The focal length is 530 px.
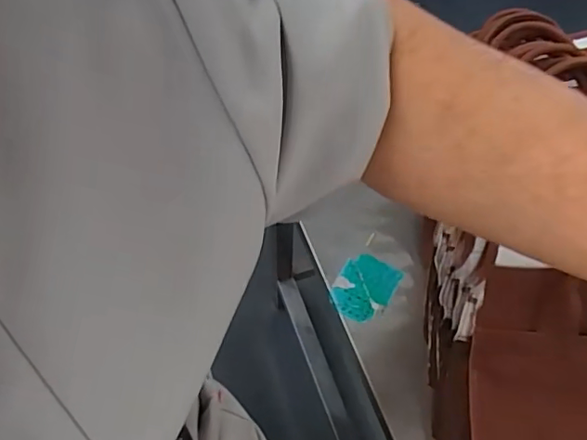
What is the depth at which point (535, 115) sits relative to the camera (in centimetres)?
22.6

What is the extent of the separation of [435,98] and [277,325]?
88.2cm

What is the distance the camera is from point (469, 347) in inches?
19.90

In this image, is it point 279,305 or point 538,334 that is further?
point 279,305

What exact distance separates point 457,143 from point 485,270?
11.23 inches

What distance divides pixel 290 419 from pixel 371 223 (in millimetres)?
520

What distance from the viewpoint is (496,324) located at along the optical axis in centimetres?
49.5

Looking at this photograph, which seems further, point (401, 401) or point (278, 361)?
point (278, 361)

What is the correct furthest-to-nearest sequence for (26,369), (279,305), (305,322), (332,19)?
1. (279,305)
2. (305,322)
3. (332,19)
4. (26,369)

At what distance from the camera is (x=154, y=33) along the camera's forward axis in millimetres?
167

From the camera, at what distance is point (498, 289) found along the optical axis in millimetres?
488

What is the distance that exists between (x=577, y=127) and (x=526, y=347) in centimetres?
32.9

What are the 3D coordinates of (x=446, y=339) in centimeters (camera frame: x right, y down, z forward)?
(15.0, 11.7, 52.8)

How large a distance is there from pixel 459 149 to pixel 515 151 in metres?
0.023

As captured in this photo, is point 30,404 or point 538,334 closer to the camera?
point 30,404

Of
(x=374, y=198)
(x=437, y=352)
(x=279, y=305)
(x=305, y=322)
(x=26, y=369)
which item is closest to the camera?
(x=26, y=369)

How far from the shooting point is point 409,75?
0.241m

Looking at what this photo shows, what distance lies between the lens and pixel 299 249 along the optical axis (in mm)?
1004

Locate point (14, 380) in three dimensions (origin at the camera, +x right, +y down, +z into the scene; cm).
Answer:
(-8.4, 4.8, 15.7)

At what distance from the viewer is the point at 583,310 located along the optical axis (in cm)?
48.5

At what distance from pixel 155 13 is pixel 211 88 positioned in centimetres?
2.9

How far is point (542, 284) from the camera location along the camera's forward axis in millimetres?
480

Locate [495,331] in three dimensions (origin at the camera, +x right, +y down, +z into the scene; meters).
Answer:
(0.186, 0.103, 0.496)
